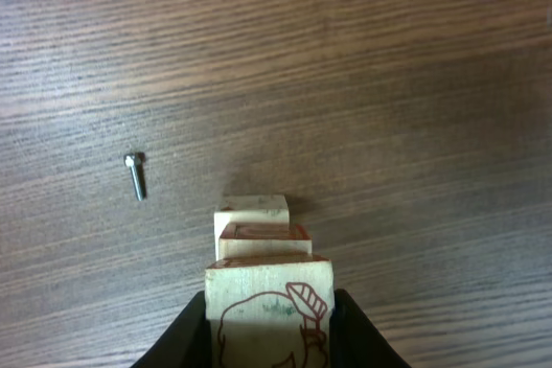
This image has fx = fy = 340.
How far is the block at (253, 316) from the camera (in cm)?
8.0
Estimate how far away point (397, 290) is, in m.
0.180
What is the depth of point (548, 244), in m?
0.179
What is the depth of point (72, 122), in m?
0.155
